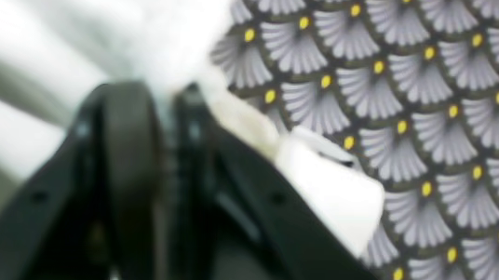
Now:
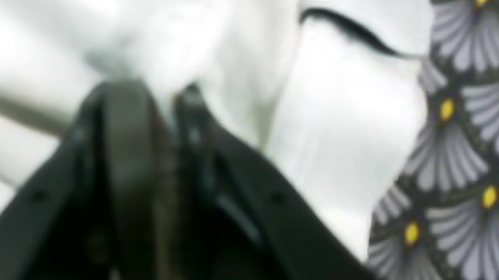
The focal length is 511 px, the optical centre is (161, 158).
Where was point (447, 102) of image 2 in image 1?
out of view
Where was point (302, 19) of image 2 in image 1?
hidden
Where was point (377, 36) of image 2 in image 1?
hidden
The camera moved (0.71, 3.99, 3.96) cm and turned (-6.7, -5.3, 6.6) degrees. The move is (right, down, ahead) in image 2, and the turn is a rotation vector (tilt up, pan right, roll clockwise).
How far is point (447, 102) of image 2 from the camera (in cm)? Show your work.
Same point in image 1: out of view, so can't triangulate
Depth ≈ 15.4 cm
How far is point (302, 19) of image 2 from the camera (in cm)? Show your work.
Same point in image 1: hidden, so can't triangulate
Depth ≈ 14.2 cm
